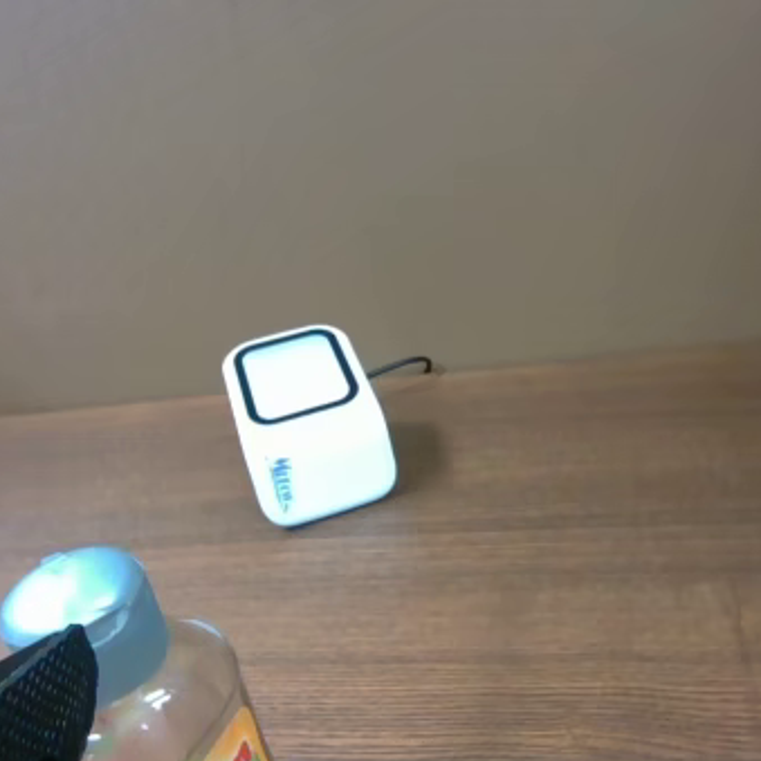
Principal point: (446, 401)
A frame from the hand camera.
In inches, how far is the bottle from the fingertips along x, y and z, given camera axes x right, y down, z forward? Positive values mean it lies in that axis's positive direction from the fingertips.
[-2.5, 1.9, 2.9]

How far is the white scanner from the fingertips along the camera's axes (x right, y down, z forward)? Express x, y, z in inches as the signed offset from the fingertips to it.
[-3.3, -0.8, 14.1]

